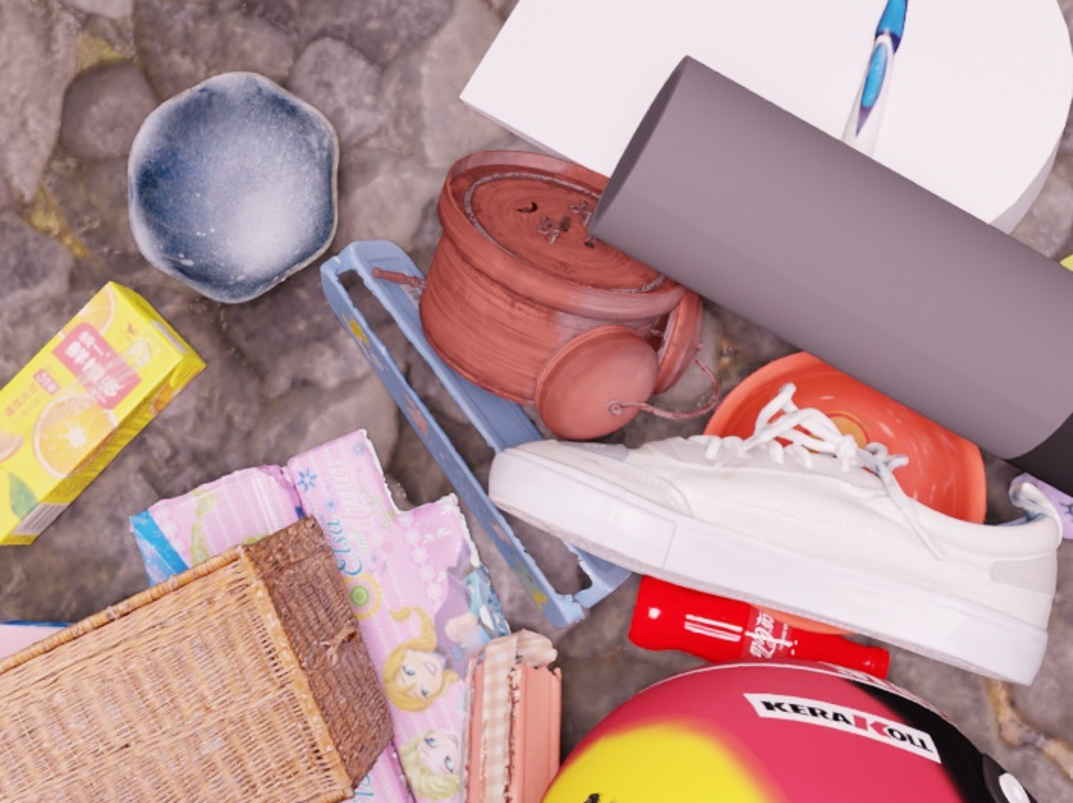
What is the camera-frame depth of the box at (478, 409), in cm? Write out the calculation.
Edges: (343, 248), (597, 601)
Actual size across the line of sight ≈ 20.9 cm
Size in the image = sqrt((597 - 343)^2 + (601 - 248)^2) = 435 px
Focal length ≈ 1400 px
Depth = focal length * actual size / size in the image = 1400 * 20.9 / 435 = 67.3 cm
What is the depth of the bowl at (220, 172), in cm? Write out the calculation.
Edges: (236, 71), (236, 303)
Actual size across the line of sight ≈ 11.5 cm
Size in the image = 303 - 71 = 232 px
Depth = focal length * actual size / size in the image = 1400 * 11.5 / 232 = 69.4 cm
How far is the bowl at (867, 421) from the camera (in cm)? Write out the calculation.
Edges: (724, 396), (987, 485)
Actual size across the line of sight ≈ 13.0 cm
Size in the image = sqrt((987 - 724)^2 + (485 - 396)^2) = 278 px
Depth = focal length * actual size / size in the image = 1400 * 13.0 / 278 = 65.5 cm
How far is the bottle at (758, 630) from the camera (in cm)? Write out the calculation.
Edges: (633, 608), (888, 675)
Actual size across the line of sight ≈ 12.4 cm
Size in the image = sqrt((888 - 633)^2 + (675 - 608)^2) = 264 px
Depth = focal length * actual size / size in the image = 1400 * 12.4 / 264 = 65.8 cm
